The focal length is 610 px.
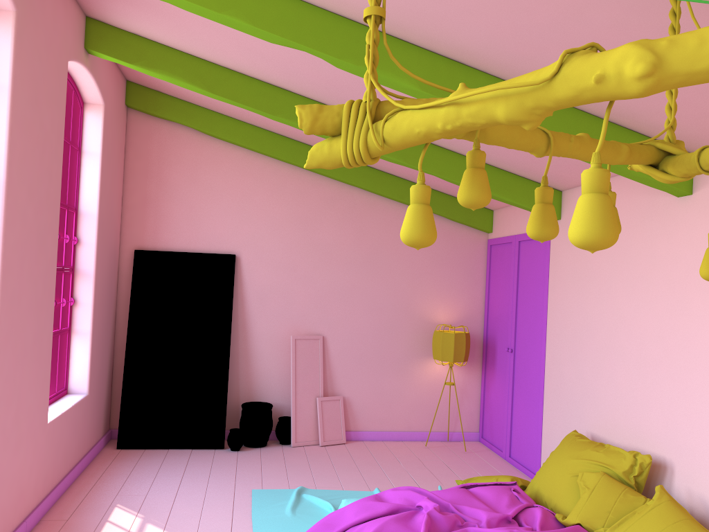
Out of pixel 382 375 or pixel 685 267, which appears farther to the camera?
pixel 382 375

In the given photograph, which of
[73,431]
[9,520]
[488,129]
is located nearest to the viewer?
[488,129]

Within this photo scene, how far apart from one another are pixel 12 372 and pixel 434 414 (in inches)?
198

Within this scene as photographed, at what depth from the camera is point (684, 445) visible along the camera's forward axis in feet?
13.7

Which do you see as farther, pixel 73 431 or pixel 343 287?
pixel 343 287

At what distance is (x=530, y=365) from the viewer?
6.54m

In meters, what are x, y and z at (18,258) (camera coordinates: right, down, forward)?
(-2.22, -0.10, 4.06)

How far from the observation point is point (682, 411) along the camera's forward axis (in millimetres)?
4214

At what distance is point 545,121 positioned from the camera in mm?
4051

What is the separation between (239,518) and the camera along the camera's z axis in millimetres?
4932

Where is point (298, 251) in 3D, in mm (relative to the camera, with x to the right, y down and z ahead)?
(-686, -259, 7464)

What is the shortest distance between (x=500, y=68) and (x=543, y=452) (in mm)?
3935

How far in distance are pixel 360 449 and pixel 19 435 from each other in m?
3.86

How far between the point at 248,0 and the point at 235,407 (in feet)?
16.1

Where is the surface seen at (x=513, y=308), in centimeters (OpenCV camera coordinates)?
(181, 40, 699)

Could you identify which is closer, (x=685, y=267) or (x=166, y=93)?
(x=685, y=267)

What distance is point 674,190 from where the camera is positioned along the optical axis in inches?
168

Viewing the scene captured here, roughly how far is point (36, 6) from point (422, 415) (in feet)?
19.3

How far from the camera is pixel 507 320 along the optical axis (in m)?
7.18

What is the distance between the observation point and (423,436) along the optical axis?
7681 millimetres

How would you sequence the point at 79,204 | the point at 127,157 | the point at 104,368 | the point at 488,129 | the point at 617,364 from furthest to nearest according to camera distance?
the point at 127,157, the point at 104,368, the point at 79,204, the point at 617,364, the point at 488,129

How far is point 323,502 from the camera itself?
5.25 meters

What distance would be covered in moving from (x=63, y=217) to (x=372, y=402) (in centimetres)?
409
